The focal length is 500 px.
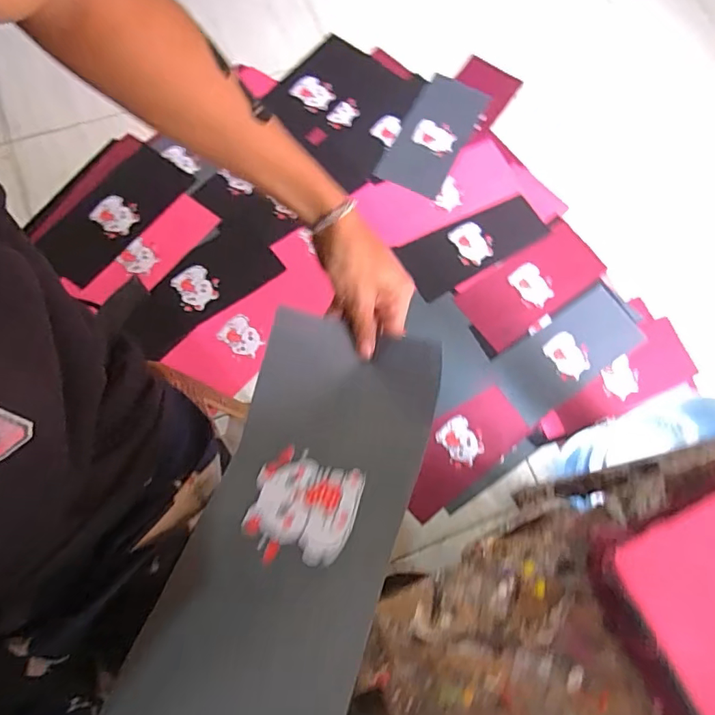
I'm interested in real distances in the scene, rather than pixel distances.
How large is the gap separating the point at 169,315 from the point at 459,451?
689 mm

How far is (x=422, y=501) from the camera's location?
0.980 meters

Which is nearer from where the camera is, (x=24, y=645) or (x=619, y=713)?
(x=619, y=713)

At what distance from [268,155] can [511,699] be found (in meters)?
0.432

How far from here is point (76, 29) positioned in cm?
33.1

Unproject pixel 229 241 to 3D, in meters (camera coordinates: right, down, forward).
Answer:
(-0.287, -0.262, 1.187)

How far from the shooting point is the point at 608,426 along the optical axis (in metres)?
0.956

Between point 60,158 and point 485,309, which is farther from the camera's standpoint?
point 60,158

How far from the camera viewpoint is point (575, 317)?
110.7 cm

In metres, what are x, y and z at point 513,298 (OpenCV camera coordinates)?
(0.363, -0.133, 1.129)

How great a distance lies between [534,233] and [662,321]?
1.177 feet

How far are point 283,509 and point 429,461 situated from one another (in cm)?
64.2

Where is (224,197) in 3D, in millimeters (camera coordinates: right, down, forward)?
(-306, -372, 1223)

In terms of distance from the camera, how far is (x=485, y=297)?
1129 millimetres

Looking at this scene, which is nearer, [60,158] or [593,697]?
[593,697]

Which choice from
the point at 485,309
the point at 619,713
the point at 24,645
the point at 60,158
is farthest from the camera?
the point at 60,158

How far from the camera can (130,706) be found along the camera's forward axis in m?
0.342

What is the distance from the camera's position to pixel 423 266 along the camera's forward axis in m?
1.159

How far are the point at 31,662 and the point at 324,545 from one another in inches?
9.06

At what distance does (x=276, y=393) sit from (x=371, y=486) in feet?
0.398

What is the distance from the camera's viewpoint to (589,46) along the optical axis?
5.276ft

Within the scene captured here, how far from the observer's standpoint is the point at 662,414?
2.948 ft

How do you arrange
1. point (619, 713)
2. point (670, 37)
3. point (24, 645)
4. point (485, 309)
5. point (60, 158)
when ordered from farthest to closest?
point (670, 37), point (60, 158), point (485, 309), point (24, 645), point (619, 713)
